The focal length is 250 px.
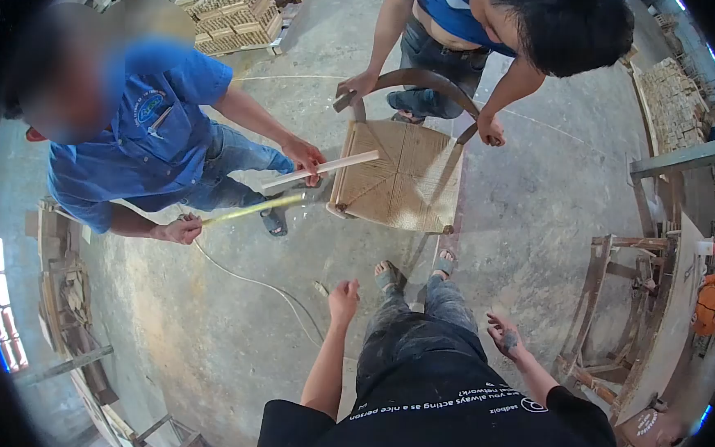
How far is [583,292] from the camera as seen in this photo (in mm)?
1308

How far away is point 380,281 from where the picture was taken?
1.397 m

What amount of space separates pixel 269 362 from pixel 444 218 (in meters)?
1.560

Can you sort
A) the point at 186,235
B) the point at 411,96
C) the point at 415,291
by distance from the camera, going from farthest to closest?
the point at 415,291, the point at 411,96, the point at 186,235

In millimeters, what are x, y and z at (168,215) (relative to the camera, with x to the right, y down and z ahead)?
(-1601, -79, 1679)

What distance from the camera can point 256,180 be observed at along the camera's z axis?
1542 millimetres

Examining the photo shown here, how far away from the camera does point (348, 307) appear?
57.5cm

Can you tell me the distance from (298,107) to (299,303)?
1257 millimetres

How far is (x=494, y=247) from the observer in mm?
1388

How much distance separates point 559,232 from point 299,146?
5.729 feet

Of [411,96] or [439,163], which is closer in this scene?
[439,163]

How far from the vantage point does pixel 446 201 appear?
37.08 inches

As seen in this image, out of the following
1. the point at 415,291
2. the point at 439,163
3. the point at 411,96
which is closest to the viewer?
the point at 439,163

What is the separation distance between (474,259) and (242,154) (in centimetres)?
135.5

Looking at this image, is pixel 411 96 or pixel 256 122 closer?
pixel 256 122

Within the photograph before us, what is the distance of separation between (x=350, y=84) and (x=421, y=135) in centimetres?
41.9

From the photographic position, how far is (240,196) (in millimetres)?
1027

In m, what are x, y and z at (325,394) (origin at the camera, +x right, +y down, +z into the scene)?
(-0.067, 0.342, 0.418)

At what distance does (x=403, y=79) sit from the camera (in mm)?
702

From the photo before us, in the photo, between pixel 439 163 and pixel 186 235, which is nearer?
pixel 186 235

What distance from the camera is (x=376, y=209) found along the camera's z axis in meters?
0.992

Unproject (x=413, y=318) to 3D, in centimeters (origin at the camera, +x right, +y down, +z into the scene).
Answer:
(13.7, 23.5, 57.8)

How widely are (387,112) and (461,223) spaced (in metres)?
0.802
